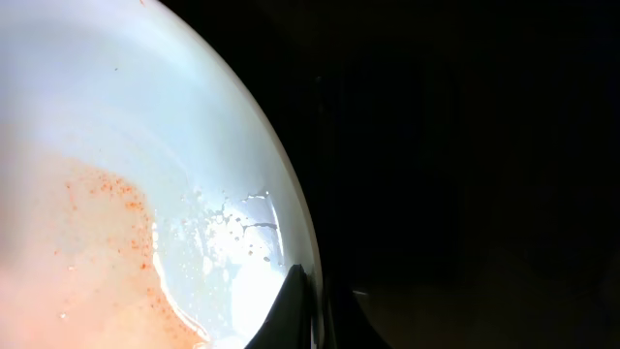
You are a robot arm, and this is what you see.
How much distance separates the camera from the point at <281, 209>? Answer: Around 9.7 centimetres.
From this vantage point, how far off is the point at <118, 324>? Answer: About 11.6 centimetres.
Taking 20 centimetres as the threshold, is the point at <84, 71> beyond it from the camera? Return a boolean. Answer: False
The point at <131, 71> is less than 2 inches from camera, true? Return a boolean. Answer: False
